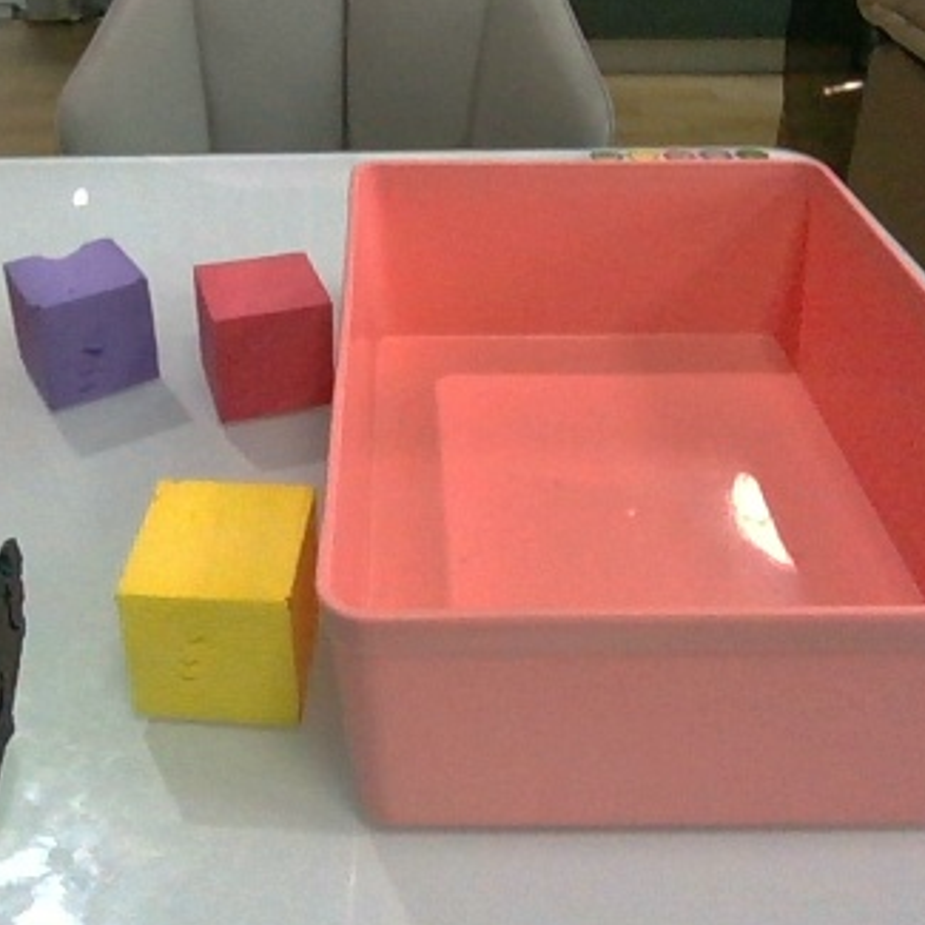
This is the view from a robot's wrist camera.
Determine the distance from the pink bin seen at (673,459) to the block seen at (217,584).
[a] 12.1 cm [b] 25.3 cm

[b]

Tell me how wide the purple cube seen at (83,323) is.
[a] 7.1 cm [b] 20.0 cm [c] 14.1 cm [d] 10.0 cm

[a]

How far away does the purple cube seen at (83,323) sit from the point where this was shot?
[a] 56.6 cm [b] 36.0 cm

[a]

